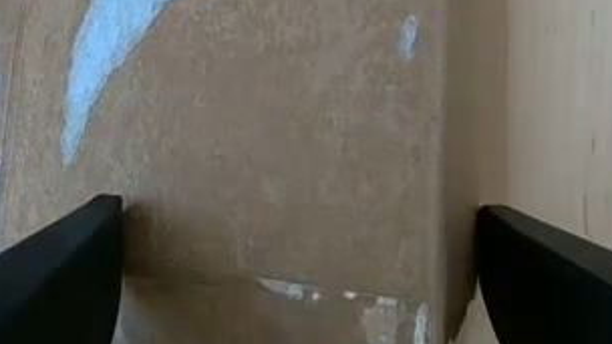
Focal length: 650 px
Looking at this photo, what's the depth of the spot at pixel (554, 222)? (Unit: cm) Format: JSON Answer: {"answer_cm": 16.9}
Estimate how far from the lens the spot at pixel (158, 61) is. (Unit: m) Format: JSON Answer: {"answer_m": 0.106}
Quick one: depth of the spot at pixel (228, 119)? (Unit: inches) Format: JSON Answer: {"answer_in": 4.0}
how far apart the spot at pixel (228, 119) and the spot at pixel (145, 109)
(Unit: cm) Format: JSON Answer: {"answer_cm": 1.6}
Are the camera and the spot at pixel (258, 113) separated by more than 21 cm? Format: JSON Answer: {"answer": false}
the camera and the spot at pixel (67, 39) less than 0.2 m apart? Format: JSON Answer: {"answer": true}
